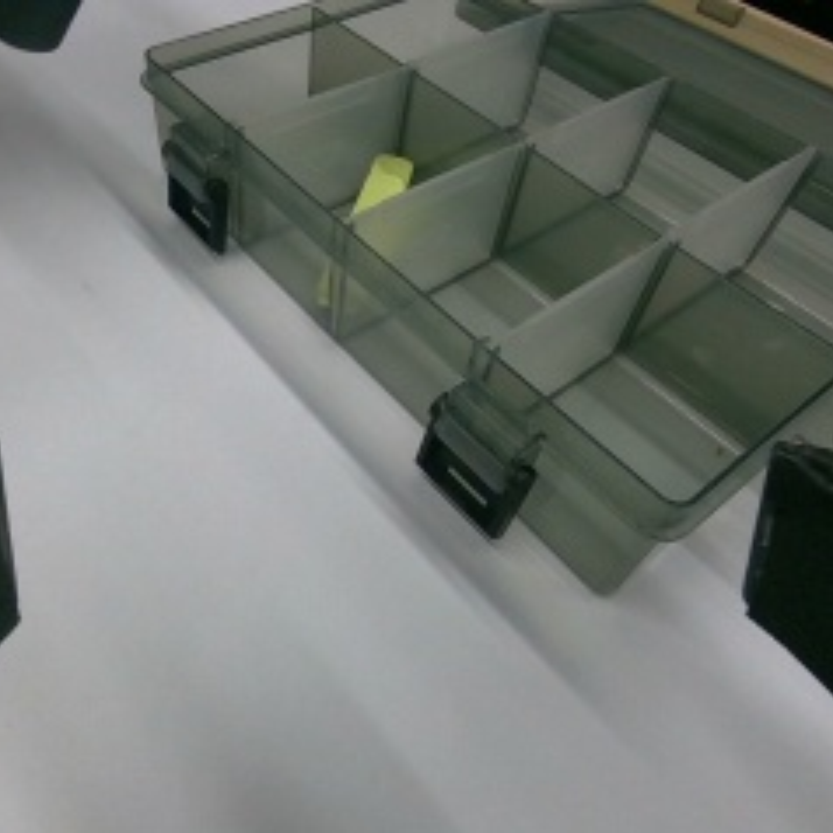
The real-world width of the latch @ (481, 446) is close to 3 centimeters.
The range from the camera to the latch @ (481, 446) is 16 centimeters.
